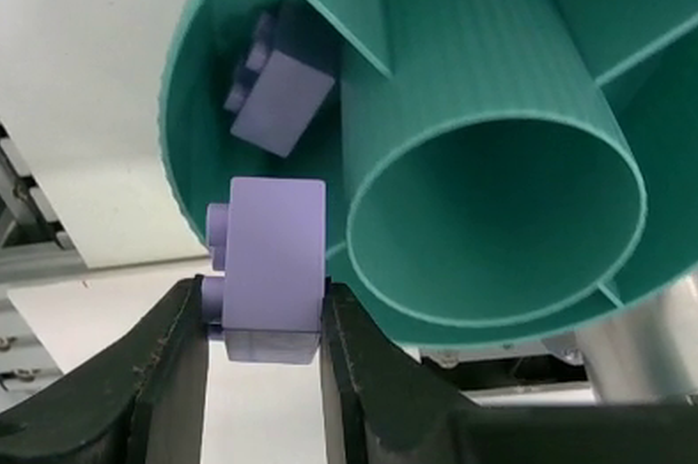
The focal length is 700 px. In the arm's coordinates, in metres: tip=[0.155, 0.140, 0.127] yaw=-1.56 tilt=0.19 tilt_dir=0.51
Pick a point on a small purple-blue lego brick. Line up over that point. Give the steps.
Small purple-blue lego brick: pixel (268, 232)
Where the gripper would land: (265, 298)
Offset right in the image ≈ 0.001 m
Offset up in the image ≈ 0.018 m
Image right, in the arm's axes = (cos(yaw), sin(yaw)) = (cos(-1.56), sin(-1.56)) = (0.011, -1.000)
Image up, in the arm's axes = (-sin(yaw), cos(yaw)) = (1.000, 0.011)
Move = offset right × image right + offset up × image up = 0.001 × (0.011, -1.000) + 0.018 × (1.000, 0.011) = (0.018, -0.001) m
Target = tip + move = (0.155, 0.140) + (0.018, -0.001) = (0.173, 0.139) m
Distance to move = √(0.018² + (-0.001)²) = 0.018 m
Lined up before the move (within 0.02 m)? 0.018 < 0.02, so yes
